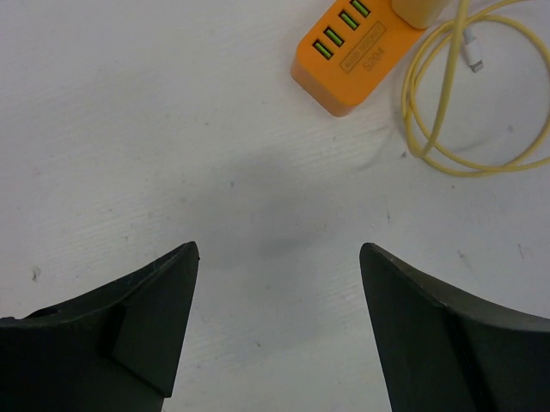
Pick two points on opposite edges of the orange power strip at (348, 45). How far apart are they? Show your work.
Real size ≈ 4.8 cm
Endpoints: (320, 20), (384, 77)
Size in pixels = √((384 - 320)² + (77 - 20)²) = 86 px
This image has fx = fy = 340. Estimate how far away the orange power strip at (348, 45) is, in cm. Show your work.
Distance from the camera = focal length × real size / size in pixels = 340 × 4.8 / 86 = 19.0 cm
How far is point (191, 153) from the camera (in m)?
0.22
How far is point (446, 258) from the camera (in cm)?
23.3
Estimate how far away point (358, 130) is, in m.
0.22
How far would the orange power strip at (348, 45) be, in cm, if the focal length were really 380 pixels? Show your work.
Distance from the camera = focal length × real size / size in pixels = 380 × 4.8 / 86 = 21.2 cm
